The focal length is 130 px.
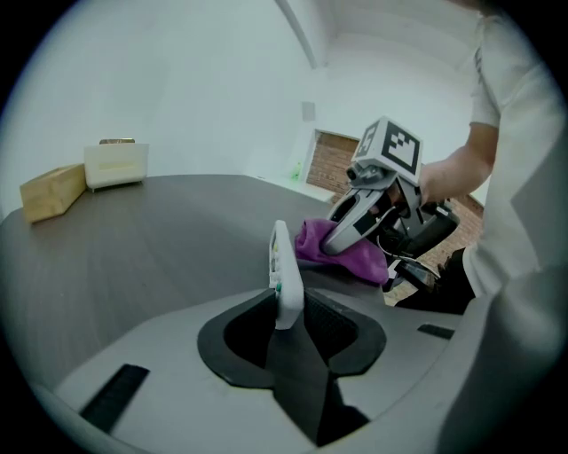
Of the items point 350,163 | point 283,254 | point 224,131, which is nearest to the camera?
point 283,254

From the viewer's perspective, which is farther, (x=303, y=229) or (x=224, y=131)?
(x=224, y=131)

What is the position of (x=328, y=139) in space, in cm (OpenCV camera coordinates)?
(56.0, -112.5, 153.7)

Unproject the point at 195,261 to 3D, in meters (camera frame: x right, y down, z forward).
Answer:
(-0.110, 0.044, 0.141)

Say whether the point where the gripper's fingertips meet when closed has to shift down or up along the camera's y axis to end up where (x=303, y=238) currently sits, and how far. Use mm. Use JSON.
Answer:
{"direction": "up", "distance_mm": 35}

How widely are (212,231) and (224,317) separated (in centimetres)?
18.0

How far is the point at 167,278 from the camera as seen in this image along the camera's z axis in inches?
4.17

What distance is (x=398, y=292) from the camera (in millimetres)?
1221

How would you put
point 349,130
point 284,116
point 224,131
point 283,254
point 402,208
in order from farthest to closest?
point 349,130
point 284,116
point 224,131
point 402,208
point 283,254

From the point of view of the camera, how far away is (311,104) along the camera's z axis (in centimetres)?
119.0

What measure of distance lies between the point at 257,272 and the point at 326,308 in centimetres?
10.4

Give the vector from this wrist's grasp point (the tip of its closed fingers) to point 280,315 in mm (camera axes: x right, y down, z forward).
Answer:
(-12, 17, -18)

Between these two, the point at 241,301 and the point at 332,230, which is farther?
the point at 332,230

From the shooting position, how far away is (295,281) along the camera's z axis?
0.329 feet

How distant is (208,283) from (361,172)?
237 mm

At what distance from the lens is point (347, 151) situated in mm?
1503

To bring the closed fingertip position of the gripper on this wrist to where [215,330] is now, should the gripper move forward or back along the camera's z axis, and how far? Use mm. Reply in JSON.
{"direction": "back", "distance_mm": 65}

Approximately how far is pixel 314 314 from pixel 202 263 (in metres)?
0.13

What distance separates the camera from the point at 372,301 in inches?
5.94

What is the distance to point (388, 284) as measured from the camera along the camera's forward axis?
2.422 feet

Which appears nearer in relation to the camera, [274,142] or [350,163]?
[274,142]

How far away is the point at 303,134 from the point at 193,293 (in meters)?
1.79

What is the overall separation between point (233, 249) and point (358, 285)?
190mm

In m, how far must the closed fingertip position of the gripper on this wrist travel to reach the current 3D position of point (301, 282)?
0.01

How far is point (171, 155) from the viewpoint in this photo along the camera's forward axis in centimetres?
44.9

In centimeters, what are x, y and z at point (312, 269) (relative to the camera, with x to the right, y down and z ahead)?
(3.9, 6.5, 18.9)

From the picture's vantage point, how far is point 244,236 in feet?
0.72
